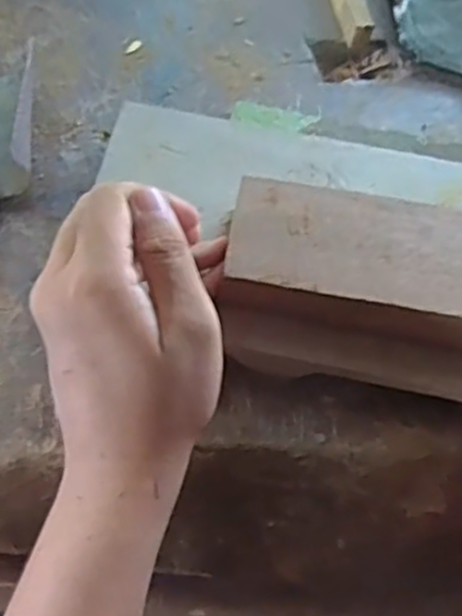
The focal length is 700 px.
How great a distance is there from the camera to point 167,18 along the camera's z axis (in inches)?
19.64

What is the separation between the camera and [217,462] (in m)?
0.332

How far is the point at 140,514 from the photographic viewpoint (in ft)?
0.891

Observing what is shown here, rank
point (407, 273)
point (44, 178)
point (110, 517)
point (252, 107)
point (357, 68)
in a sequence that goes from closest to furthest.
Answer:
1. point (110, 517)
2. point (407, 273)
3. point (44, 178)
4. point (252, 107)
5. point (357, 68)

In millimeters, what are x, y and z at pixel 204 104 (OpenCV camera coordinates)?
(-18, -129, 461)

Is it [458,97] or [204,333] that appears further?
[458,97]

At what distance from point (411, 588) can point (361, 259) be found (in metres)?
0.191

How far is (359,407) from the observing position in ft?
1.162

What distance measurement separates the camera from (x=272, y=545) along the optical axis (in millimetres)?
340

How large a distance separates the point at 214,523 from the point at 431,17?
0.371 m

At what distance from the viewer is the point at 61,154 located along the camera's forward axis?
421 mm

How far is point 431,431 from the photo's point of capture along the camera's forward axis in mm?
349

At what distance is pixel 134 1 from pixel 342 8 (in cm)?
14.4

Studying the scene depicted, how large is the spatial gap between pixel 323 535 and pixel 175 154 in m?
0.223

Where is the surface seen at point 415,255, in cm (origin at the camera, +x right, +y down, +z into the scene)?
(8.7, -2.4, 34.4)

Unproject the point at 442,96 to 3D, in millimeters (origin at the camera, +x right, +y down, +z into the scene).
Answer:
(137, -137, 488)

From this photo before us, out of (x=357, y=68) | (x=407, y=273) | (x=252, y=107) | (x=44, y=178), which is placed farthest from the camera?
(x=357, y=68)

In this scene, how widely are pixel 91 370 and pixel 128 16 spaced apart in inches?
12.51

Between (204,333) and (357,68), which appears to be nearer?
(204,333)

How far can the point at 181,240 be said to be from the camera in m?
0.289

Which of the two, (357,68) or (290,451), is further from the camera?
(357,68)

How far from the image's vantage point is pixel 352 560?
0.361m
